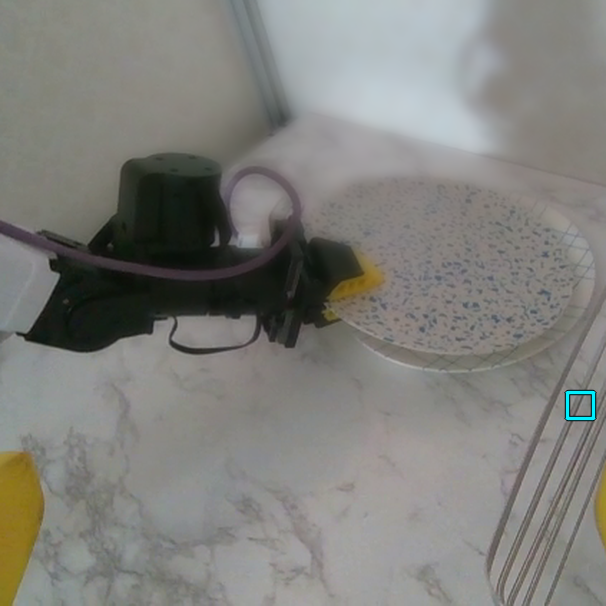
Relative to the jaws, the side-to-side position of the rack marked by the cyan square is 206 millimeters right.
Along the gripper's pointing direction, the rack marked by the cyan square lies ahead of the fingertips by 288 millimeters.
